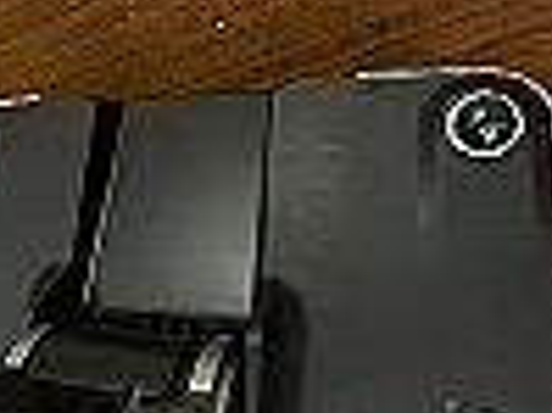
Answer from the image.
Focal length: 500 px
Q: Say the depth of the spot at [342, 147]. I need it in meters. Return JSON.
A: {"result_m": 0.448}
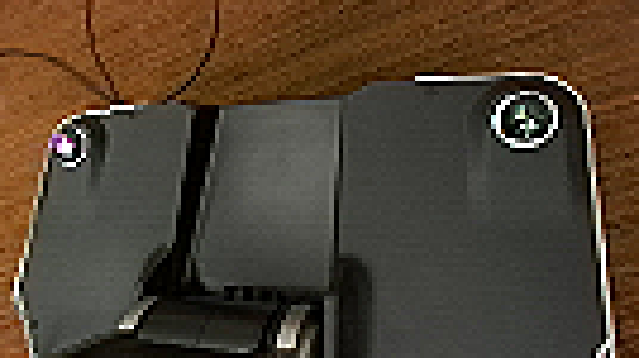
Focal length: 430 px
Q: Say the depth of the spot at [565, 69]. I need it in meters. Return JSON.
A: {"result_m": 0.643}
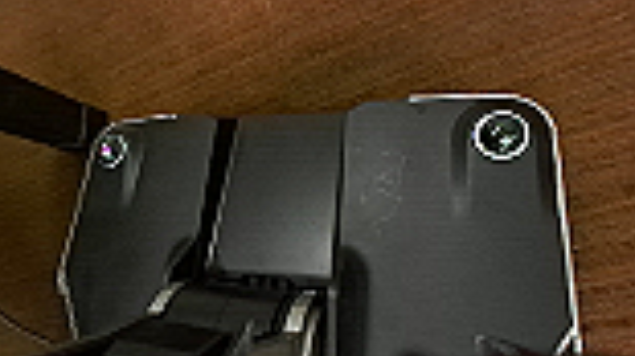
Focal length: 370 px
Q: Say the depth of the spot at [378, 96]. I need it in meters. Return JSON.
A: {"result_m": 0.604}
